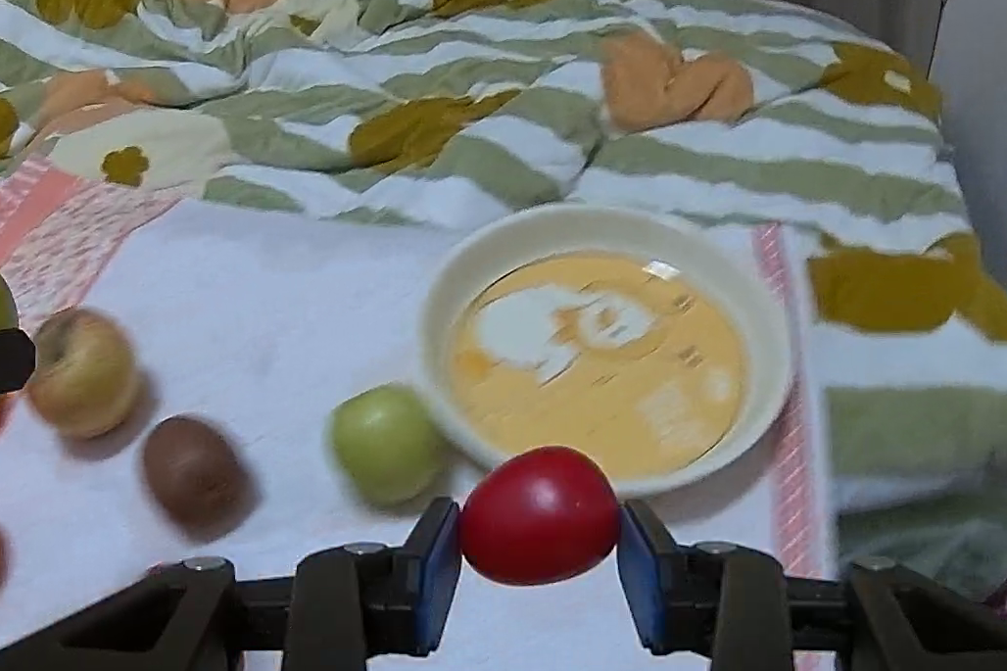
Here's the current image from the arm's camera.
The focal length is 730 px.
<question>To shift the view from the red oval fruit near [543, 516] toward the green fruit near [385, 441], should the camera pan left or right?</question>
<answer>left</answer>
<question>Adding atmospheric haze in post, where far objects fade toward gray, which of the green fruit near [385, 441] or the red oval fruit near [543, 516] would keep more of its original color?</question>
<answer>the red oval fruit</answer>
<question>To nest the red oval fruit near [543, 516] onto the green fruit near [385, 441], which horizontal direction must the red oval fruit near [543, 516] move as the camera sees it: right or left?</question>
<answer>left</answer>
